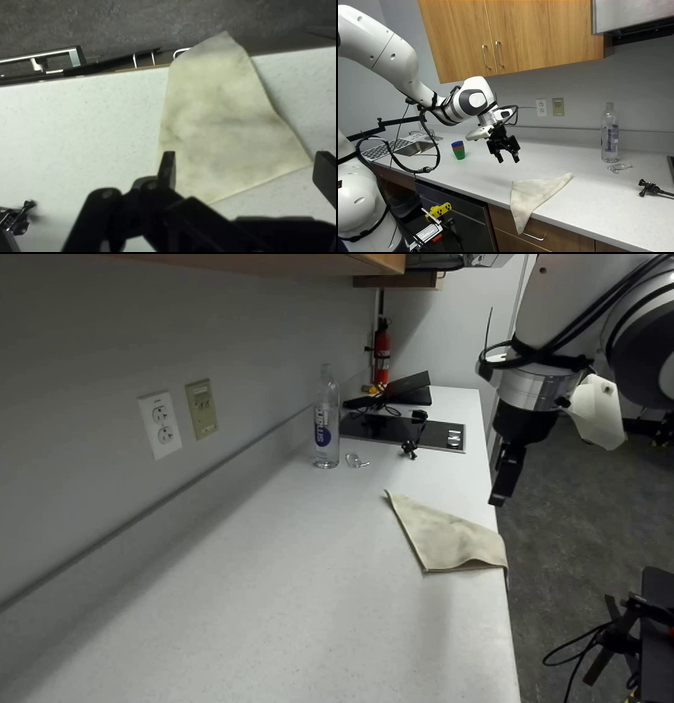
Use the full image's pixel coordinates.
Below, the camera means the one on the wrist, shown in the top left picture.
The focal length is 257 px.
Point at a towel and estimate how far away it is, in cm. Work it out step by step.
Pixel: (220, 133)
Endpoints: (173, 61), (249, 188)
Size in the image = √((249 − 173)² + (188 − 61)²) = 148 px
True size ≈ 20.4 cm
Depth = focal length × true size ÷ size in the image = 257 × 20.4 ÷ 148 = 35.4 cm
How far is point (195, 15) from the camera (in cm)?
118.7
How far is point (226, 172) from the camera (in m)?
0.366
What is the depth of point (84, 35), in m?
1.381
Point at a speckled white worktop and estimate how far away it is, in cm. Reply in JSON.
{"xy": [84, 140], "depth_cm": 41.9}
